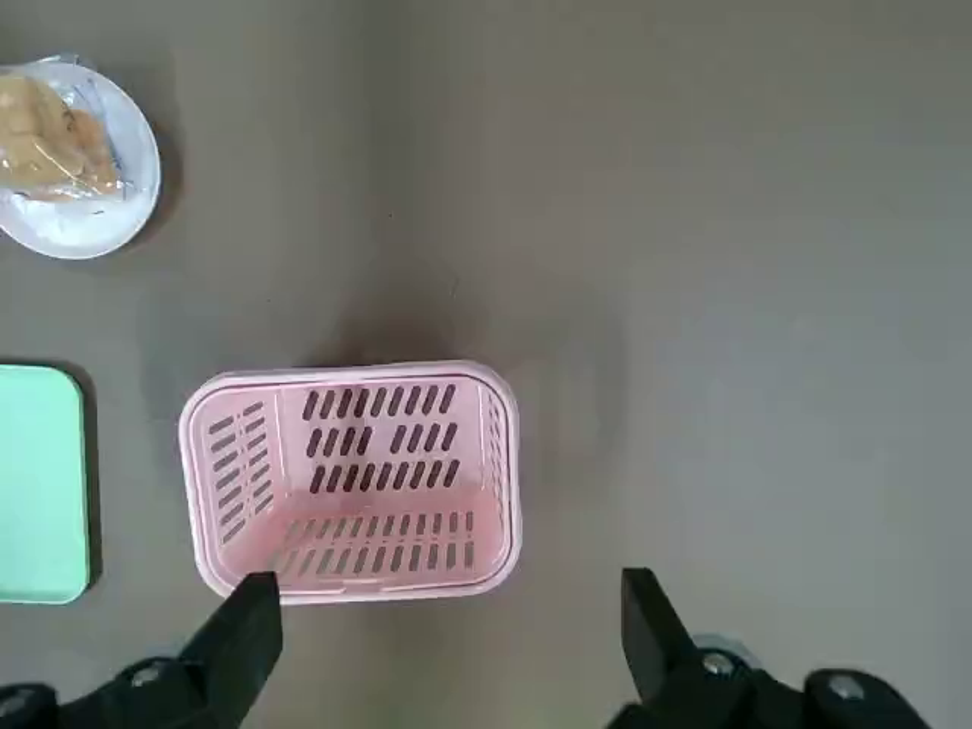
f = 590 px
**Compute the depth of the pink basket @ 362,482 in camera coordinates.
Options: 29.1 centimetres | 63.6 centimetres**
63.6 centimetres

**How long would the pink basket @ 362,482 be if I held it up to a ruler?
Options: 27.3 centimetres | 60.0 centimetres**
27.3 centimetres

**Is the pink basket @ 362,482's width under 40 centimetres?
Options: No | Yes**
Yes

